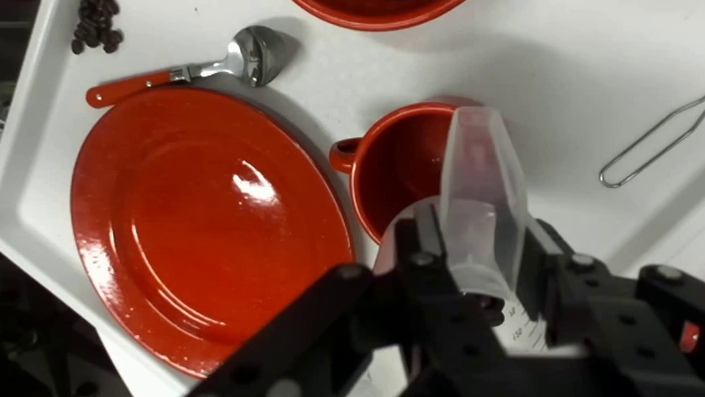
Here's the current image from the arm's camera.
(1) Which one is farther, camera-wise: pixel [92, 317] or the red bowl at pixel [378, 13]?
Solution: My answer is pixel [92, 317].
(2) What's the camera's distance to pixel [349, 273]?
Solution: 120 millimetres.
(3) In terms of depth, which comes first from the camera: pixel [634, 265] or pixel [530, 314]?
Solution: It looks like pixel [530, 314] is nearer.
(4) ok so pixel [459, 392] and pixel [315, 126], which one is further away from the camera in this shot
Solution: Pixel [315, 126] is further away.
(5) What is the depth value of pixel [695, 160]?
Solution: 288 millimetres or so.
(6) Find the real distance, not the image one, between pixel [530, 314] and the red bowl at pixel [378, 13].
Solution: About 191 millimetres, straight-line.
